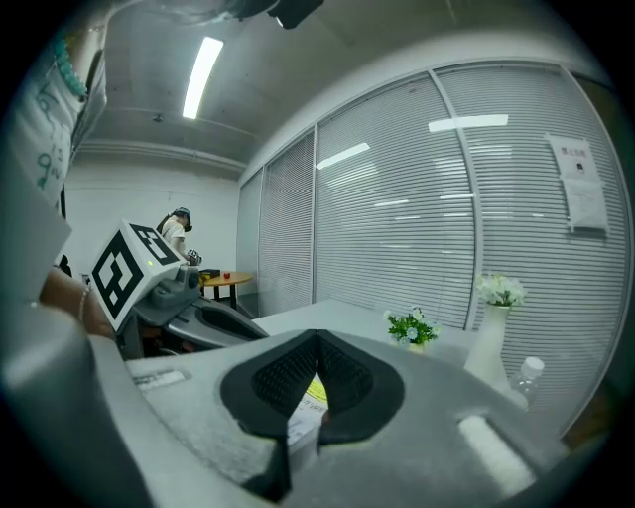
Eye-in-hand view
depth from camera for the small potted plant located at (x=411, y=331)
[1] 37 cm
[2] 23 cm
1
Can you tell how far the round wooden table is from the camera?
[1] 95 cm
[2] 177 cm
2
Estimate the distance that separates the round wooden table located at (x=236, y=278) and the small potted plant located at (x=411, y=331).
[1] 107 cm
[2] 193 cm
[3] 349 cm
2
